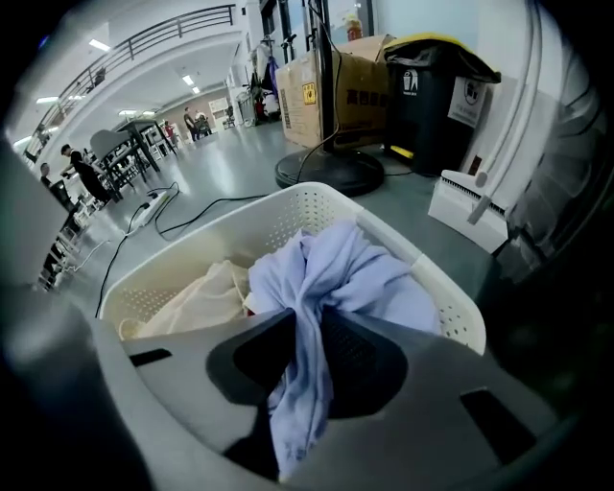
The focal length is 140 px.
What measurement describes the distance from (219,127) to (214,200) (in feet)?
14.257

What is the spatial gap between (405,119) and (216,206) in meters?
0.827

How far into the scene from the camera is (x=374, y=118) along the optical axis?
2.101 feet

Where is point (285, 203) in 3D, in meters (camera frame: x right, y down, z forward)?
(-0.034, -0.048, 0.187)

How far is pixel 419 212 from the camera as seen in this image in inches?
13.90

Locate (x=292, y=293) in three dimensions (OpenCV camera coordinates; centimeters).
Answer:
(-1.5, 4.1, 10.5)

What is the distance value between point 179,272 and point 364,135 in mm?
968

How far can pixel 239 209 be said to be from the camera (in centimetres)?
16.0

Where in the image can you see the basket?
(451, 308)

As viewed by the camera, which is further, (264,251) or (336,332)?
(264,251)

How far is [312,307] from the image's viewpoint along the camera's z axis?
3.92 inches

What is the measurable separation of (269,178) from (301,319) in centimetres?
53.6

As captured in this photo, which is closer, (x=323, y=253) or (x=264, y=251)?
(x=323, y=253)

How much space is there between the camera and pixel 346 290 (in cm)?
10.2

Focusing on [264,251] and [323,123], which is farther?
[323,123]

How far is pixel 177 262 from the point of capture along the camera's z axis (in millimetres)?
142

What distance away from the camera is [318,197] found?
0.620 feet

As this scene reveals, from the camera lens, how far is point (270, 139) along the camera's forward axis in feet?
3.392
